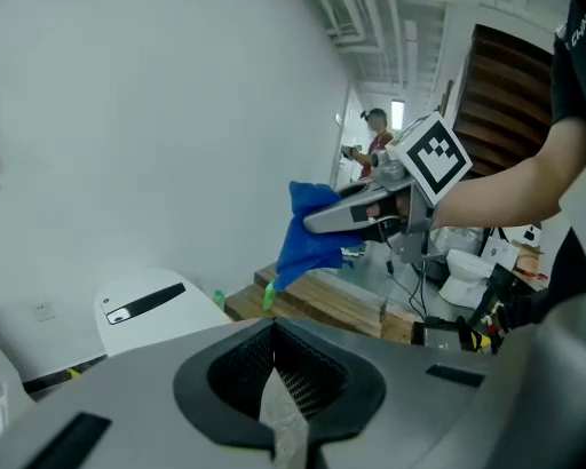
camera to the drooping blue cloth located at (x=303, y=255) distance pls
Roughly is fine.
23 cm.

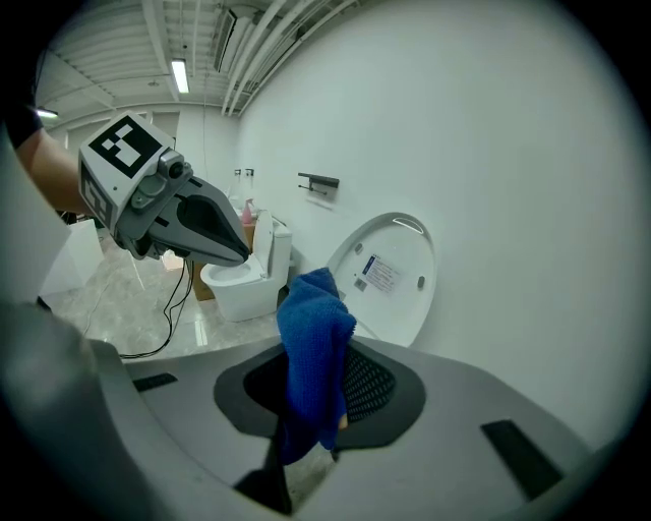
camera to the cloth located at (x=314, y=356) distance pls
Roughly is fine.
7 cm.

